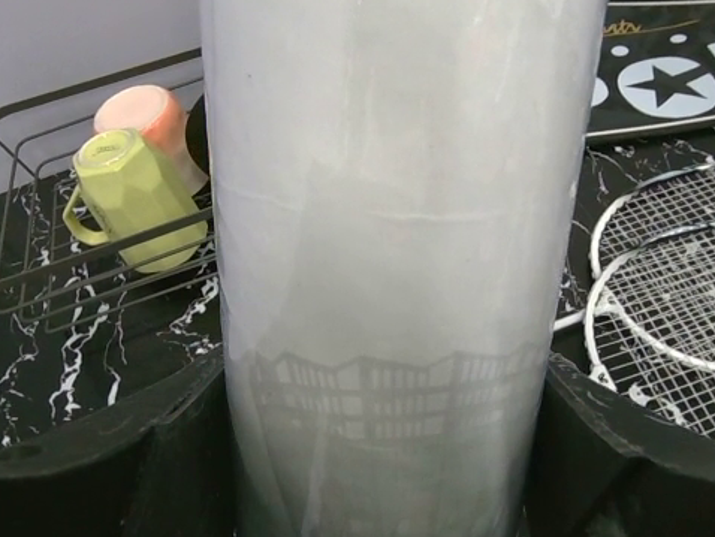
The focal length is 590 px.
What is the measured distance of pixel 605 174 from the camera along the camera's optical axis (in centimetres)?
53.6

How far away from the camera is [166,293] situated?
21.99 inches

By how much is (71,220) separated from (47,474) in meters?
0.548

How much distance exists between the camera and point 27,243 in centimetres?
64.1

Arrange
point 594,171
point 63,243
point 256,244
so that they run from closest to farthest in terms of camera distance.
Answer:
point 256,244
point 594,171
point 63,243

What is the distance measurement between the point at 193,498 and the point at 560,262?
7.1 cm

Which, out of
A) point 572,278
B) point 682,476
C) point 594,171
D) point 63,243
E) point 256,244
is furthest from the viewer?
point 63,243

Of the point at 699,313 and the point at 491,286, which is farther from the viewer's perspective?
the point at 699,313

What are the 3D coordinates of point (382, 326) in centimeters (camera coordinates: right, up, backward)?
(0.3, -0.8, -8.0)

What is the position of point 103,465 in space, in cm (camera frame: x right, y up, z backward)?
(-2.8, -2.2, -6.6)

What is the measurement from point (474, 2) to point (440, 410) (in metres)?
0.055

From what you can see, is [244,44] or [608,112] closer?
[244,44]

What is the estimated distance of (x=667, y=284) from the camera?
0.449 metres

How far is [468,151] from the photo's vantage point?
0.243ft

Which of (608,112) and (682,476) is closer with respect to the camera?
(682,476)

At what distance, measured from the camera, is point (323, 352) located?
0.083 m

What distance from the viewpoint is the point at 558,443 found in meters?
0.105

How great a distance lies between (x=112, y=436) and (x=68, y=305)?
0.553 meters

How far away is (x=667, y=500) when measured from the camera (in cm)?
6.6

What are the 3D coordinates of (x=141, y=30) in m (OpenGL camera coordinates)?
(-0.225, 0.248, -0.619)

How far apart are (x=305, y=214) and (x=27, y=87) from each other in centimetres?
67.3

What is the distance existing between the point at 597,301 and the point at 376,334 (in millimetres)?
406

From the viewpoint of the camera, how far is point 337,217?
0.076 meters
